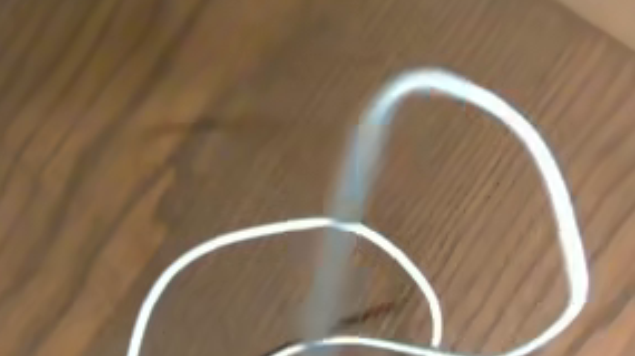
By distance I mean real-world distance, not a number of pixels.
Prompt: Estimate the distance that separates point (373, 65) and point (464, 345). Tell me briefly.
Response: About 125 mm.

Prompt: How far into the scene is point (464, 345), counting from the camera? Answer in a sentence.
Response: I'd say 295 mm.

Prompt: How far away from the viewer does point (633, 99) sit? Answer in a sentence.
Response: It's about 321 mm away.

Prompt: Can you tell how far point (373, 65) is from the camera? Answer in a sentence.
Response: It's 320 mm away.

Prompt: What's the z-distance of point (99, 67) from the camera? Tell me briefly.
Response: Around 315 mm.

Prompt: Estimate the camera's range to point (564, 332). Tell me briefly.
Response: Estimated at 298 mm.

